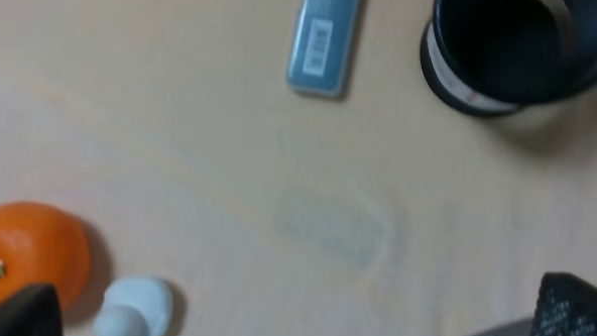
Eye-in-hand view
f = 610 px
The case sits 28 cm from the gripper's fingertips.
